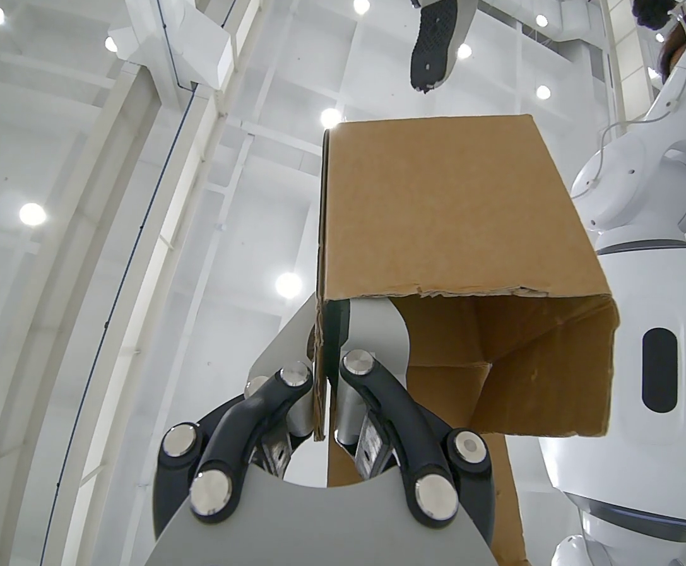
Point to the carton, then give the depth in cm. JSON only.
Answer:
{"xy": [449, 215], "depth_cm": 10.0}

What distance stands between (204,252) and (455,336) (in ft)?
12.23

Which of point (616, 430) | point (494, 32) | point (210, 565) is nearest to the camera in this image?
point (210, 565)

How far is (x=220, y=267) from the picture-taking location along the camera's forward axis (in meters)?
3.50

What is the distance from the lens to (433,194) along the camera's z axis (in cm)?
10.4

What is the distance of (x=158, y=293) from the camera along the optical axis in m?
3.12

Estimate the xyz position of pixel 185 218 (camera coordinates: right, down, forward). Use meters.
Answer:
(-1.799, -0.724, 3.347)

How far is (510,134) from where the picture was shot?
0.394ft

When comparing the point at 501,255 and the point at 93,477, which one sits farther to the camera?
the point at 93,477

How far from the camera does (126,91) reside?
9.832 feet

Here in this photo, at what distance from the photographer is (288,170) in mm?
3650

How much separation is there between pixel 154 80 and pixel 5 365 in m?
3.22

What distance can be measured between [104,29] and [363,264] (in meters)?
4.79

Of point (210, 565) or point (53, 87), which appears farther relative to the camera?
point (53, 87)

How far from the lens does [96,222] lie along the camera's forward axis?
9.869 ft

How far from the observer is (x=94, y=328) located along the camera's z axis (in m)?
2.93

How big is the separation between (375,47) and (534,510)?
5.86 meters

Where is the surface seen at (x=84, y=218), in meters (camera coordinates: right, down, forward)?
(-2.643, -0.658, 2.942)
